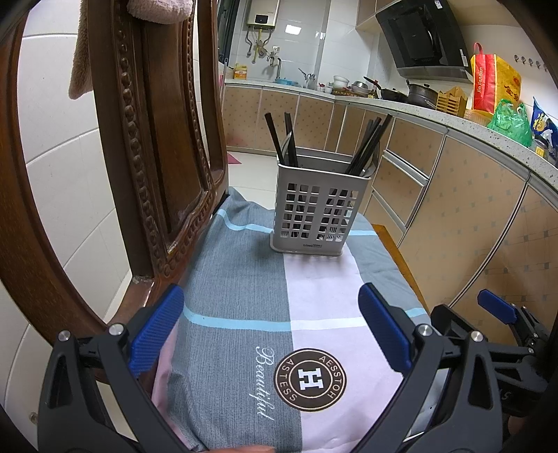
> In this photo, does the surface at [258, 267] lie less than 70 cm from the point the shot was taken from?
Yes
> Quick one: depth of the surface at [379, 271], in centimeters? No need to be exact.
35
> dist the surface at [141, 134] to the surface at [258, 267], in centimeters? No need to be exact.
26
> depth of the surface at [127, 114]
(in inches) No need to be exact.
5
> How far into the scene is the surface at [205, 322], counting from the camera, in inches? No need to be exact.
10
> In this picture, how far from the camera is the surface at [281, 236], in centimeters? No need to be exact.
36
